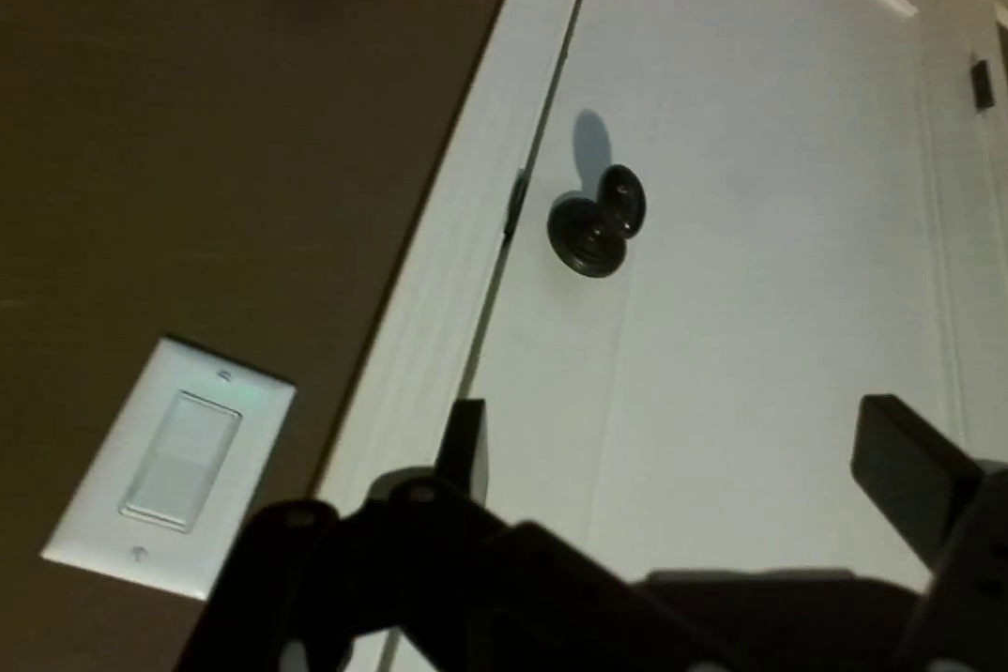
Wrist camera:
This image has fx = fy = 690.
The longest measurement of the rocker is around 6.4 centimetres.
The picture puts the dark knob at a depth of 52.6 centimetres.
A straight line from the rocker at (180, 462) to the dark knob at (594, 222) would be 32.1 centimetres long.
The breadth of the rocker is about 3.6 centimetres.
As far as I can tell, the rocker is 35.3 centimetres from the camera.
